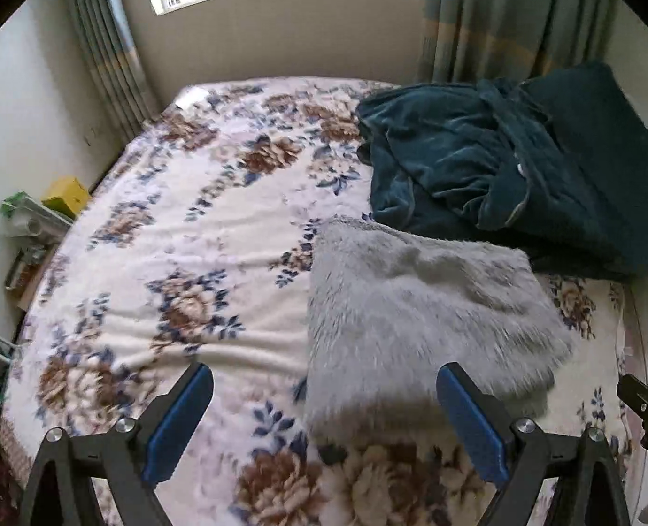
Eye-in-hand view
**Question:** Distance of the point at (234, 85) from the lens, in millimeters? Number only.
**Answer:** 1080

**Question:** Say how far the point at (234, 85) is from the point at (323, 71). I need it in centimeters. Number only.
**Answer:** 42.8

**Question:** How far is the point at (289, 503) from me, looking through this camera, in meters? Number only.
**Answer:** 0.328

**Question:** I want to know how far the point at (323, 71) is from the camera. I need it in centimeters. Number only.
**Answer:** 117.0

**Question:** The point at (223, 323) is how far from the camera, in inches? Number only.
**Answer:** 19.6

